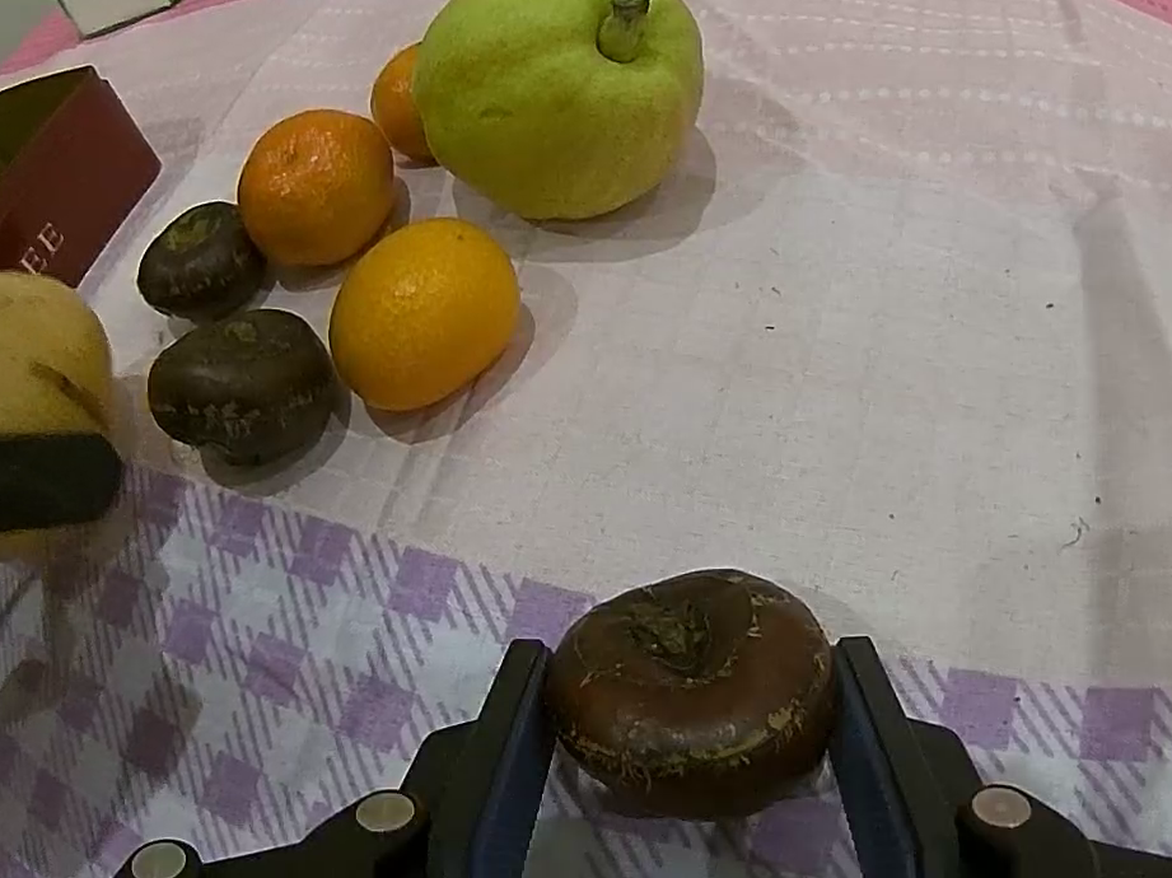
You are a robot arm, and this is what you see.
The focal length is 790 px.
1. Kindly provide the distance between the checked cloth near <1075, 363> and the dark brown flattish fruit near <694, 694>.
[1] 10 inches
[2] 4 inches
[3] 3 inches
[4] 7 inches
[2]
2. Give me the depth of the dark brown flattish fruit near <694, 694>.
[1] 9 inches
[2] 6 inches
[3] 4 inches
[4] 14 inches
[3]
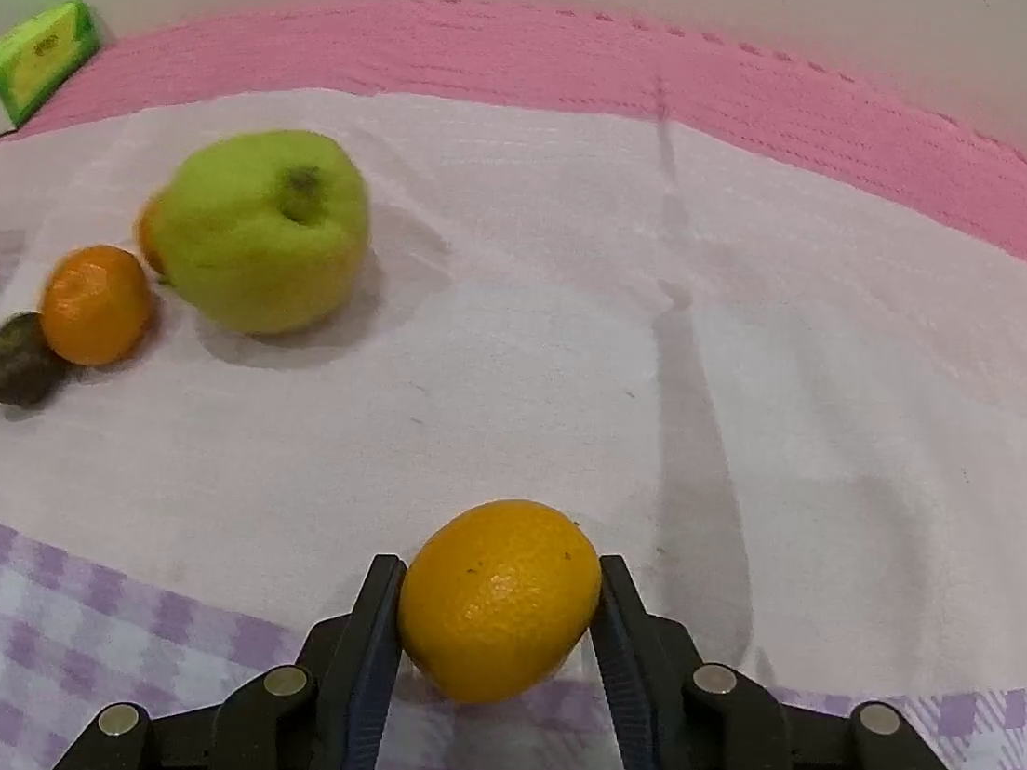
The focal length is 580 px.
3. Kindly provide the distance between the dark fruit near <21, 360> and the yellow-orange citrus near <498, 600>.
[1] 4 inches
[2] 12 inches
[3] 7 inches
[3]
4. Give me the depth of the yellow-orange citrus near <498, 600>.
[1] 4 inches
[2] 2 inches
[1]
